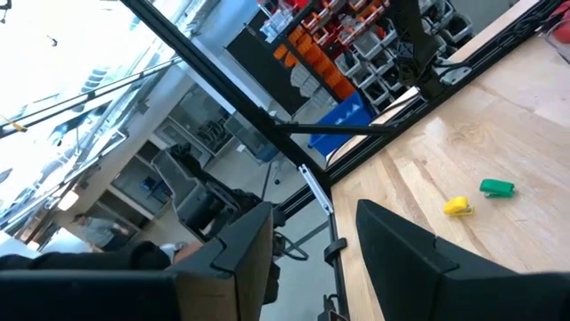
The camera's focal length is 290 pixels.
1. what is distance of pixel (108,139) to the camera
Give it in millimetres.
4934 mm
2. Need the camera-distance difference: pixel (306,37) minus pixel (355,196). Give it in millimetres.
1710 mm
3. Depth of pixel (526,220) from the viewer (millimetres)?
371 mm
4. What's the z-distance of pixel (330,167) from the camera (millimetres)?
849 mm
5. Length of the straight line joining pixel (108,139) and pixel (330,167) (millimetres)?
5207 mm
